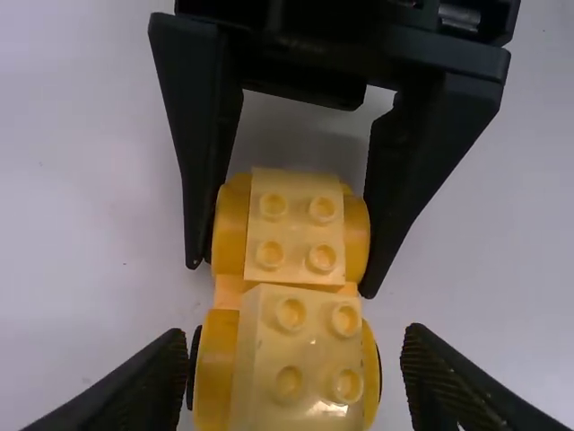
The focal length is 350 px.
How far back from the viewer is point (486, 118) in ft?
0.310

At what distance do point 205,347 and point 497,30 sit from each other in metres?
0.123

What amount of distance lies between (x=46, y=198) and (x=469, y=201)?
7.64 inches

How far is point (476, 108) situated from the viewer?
93 mm

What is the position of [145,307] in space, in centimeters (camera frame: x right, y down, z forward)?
(-5.8, 3.4, 13.5)

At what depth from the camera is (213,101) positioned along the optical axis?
9.7cm

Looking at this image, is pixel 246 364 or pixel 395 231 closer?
pixel 246 364

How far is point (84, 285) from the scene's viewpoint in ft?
0.440

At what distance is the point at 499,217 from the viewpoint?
0.572ft

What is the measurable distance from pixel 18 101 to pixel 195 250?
11.9cm

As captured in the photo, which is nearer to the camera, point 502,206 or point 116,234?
point 116,234

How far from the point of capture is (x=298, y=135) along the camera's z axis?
0.574 ft

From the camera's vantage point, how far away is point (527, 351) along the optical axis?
150 millimetres

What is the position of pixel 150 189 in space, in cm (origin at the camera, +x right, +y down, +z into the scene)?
(-6.3, -1.3, 15.3)

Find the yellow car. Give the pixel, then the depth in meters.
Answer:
[316, 395], 0.091 meters

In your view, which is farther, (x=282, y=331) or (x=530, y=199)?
(x=530, y=199)

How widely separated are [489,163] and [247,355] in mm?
163

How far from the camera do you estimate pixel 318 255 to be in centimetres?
11.2
